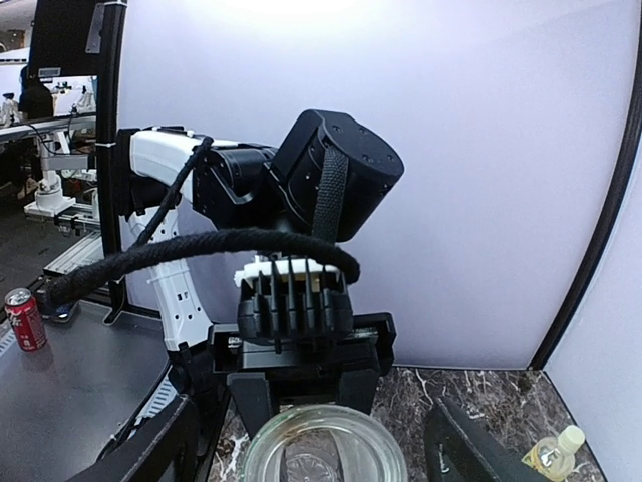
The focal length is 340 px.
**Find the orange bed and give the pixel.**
Not in this picture.

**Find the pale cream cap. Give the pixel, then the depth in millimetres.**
(572,438), 263 millimeters

